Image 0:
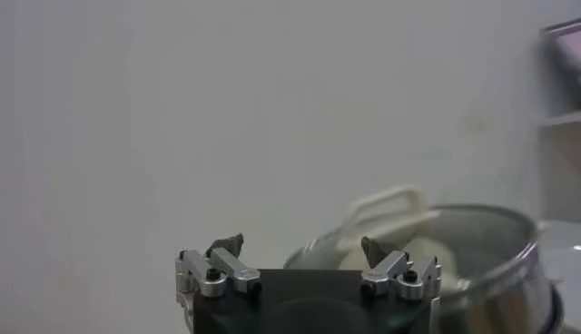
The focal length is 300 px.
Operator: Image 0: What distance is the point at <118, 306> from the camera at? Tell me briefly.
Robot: I'd estimate 25.3 inches.
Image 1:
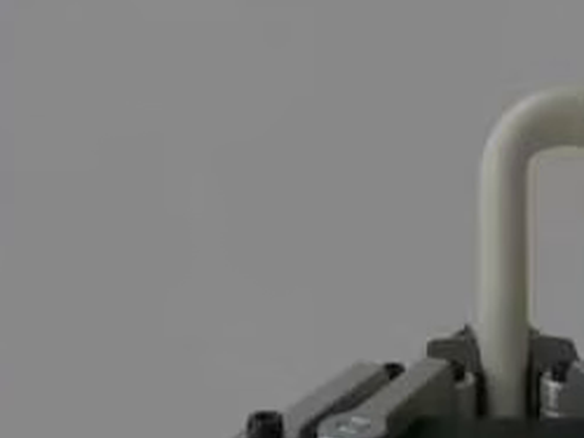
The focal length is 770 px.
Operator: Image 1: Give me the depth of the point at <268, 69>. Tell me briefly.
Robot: Maybe 20.9 inches.
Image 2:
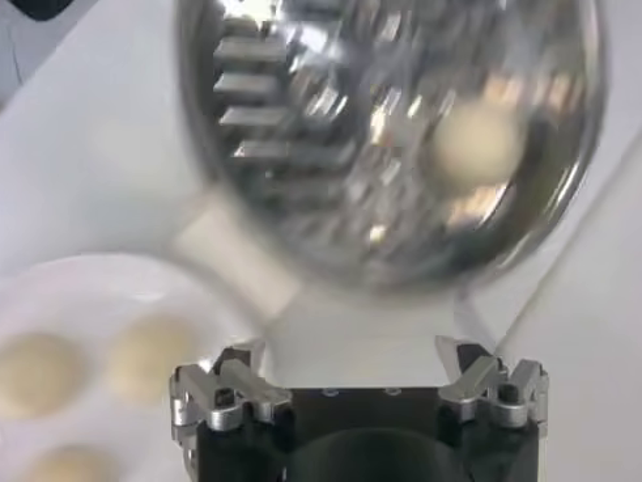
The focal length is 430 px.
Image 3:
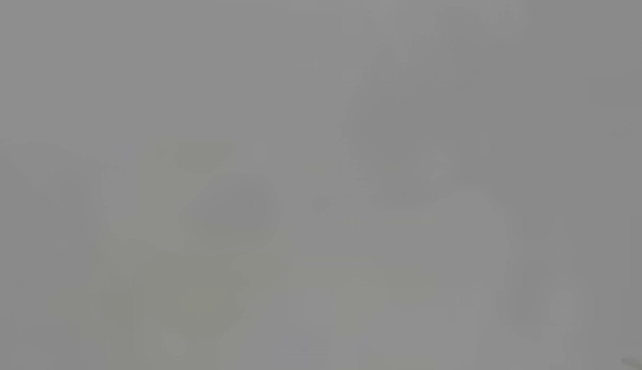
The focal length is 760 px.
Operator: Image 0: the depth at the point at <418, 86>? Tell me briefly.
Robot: It's about 29.1 inches away.
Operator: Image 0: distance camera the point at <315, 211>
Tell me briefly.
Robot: I'd say 27.7 inches.
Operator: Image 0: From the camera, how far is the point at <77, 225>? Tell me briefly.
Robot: Roughly 24.4 inches.
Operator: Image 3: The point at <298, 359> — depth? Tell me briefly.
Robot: Looks like 25.4 inches.
